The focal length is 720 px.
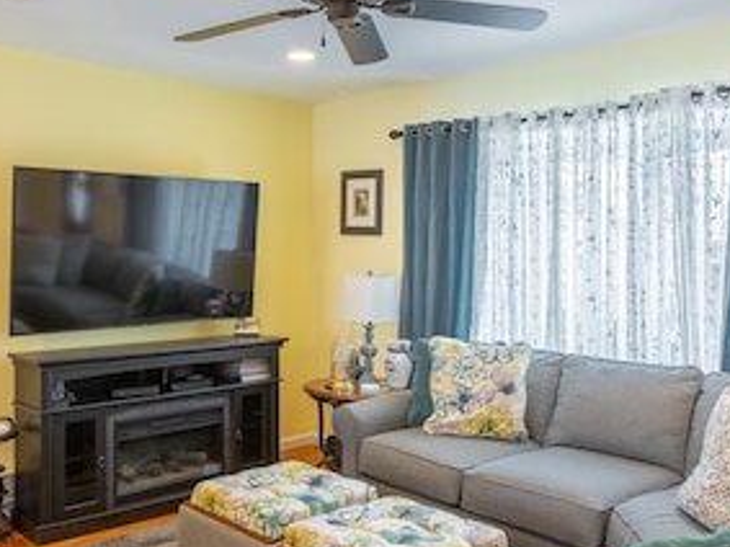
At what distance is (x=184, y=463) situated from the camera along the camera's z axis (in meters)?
4.15

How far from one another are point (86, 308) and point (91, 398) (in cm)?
52

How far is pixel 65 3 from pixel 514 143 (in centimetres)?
241

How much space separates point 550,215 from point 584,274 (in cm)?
37

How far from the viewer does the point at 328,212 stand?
523 cm

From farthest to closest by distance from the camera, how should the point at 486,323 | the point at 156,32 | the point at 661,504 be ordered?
1. the point at 486,323
2. the point at 156,32
3. the point at 661,504

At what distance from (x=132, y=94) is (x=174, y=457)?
7.14 feet

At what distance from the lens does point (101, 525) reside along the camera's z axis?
3.70 metres

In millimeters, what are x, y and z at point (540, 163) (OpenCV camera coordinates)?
(962, -608, 3988)

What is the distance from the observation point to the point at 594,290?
376 centimetres

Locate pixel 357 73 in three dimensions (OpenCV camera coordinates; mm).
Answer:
(-54, -1222, 4378)

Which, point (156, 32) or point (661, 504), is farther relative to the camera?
point (156, 32)

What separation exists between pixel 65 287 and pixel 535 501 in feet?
8.61

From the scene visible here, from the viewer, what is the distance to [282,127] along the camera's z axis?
5.17 meters

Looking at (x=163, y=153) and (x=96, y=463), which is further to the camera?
(x=163, y=153)

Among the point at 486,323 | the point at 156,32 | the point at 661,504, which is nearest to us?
the point at 661,504

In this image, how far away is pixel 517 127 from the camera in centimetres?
409

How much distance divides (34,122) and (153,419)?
1.76 meters

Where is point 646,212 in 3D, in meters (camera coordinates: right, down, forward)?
(1.38, -0.30, 3.57)

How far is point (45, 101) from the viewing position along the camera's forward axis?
157 inches

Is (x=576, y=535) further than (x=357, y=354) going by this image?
No

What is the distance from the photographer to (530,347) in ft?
12.3

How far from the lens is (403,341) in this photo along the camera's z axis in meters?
4.44
